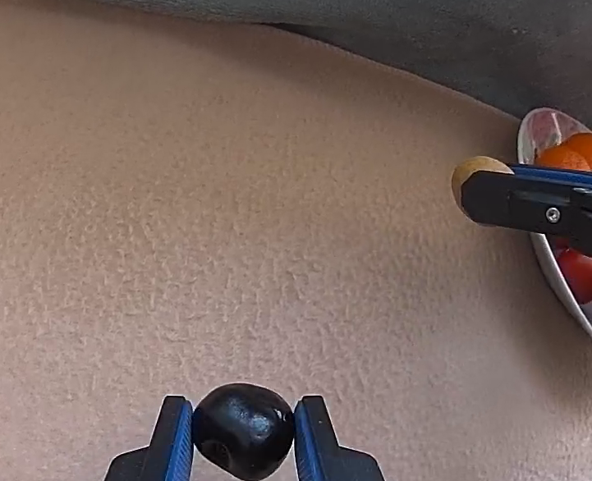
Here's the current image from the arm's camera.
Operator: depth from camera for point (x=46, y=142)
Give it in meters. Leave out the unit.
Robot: 0.167
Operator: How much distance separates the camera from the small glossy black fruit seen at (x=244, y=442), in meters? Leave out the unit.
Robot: 0.108
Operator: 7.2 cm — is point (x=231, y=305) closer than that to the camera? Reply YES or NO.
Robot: NO
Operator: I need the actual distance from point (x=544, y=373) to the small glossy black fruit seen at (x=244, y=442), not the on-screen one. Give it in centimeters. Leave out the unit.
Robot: 18.5
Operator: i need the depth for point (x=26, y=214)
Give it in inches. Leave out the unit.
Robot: 6.0
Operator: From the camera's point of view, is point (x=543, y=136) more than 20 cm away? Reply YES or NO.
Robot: YES
